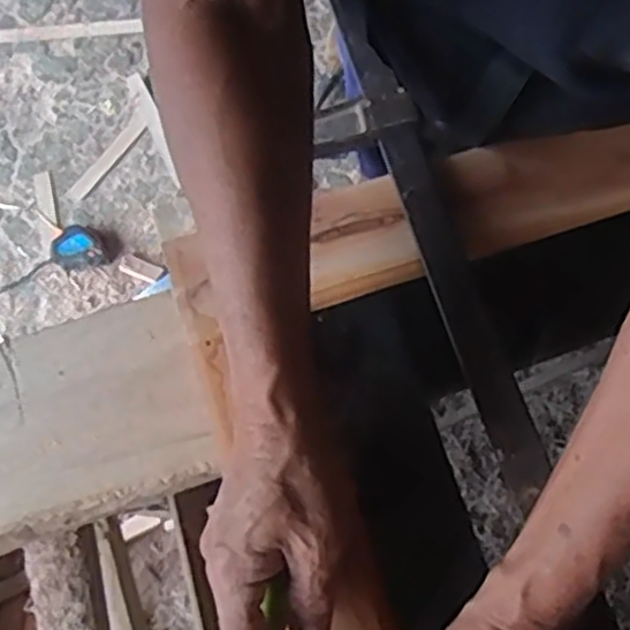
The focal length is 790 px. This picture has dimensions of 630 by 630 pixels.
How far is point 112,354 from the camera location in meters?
0.59

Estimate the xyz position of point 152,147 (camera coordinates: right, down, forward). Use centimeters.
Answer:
(-28.4, -29.3, 136.3)

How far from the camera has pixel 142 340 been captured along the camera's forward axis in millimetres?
590

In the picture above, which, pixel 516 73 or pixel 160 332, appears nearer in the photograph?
pixel 516 73

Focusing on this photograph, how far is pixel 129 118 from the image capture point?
1.38 m

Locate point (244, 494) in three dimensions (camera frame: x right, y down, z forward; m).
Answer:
(-0.035, 0.089, 0.404)

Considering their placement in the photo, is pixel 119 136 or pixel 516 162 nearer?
pixel 516 162

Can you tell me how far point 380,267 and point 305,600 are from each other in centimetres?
20.7

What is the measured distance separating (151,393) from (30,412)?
86mm

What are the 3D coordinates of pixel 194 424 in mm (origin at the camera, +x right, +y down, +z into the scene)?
(-86, 77, 574)

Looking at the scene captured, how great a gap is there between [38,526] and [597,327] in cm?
48.0

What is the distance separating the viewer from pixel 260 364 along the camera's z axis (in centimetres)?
40.2

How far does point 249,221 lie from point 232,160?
3.2 centimetres

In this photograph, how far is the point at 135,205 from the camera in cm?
134.9

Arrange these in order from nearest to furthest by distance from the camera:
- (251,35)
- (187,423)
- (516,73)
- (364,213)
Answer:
1. (251,35)
2. (516,73)
3. (364,213)
4. (187,423)

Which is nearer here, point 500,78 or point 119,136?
point 500,78

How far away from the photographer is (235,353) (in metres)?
0.41

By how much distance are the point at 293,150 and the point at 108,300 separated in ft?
3.18

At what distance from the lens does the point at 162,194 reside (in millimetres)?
1351

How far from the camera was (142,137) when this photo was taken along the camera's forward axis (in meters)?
1.36

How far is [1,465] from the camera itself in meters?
0.57

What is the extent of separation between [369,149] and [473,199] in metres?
0.08

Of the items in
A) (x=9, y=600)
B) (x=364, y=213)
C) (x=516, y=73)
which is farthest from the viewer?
(x=9, y=600)
